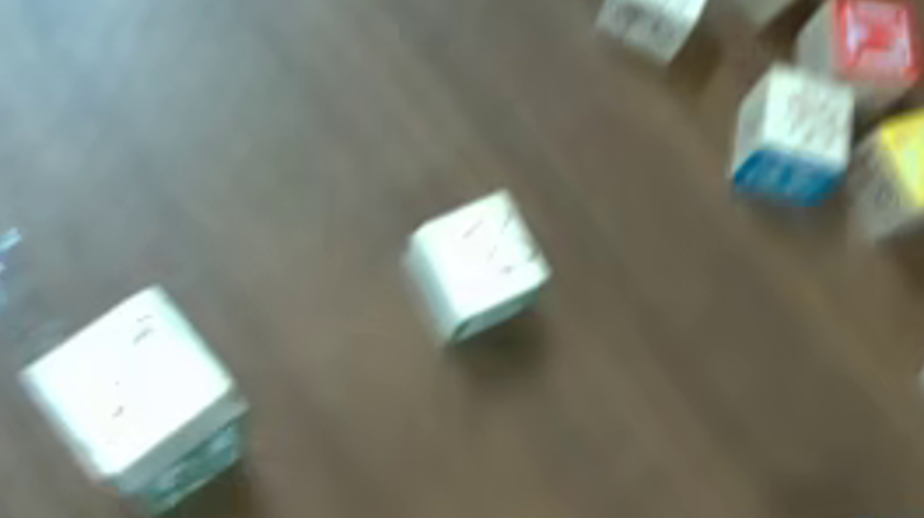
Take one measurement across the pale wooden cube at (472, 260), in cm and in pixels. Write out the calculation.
Physical span ≈ 3.3 cm
Opposite edges: (449, 215), (501, 318)
Span in the image = √((501 − 449)² + (318 − 215)²) = 115 px
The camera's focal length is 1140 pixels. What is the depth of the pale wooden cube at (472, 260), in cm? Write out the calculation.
Distance from the camera = focal length × physical span ÷ span in the image = 1140 × 3.3 ÷ 115 = 32.7 cm
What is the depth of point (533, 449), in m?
0.34
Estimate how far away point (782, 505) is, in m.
0.35
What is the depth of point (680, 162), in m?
0.39
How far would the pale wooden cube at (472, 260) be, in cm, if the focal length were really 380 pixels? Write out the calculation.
Distance from the camera = focal length × physical span ÷ span in the image = 380 × 3.3 ÷ 115 = 10.9 cm
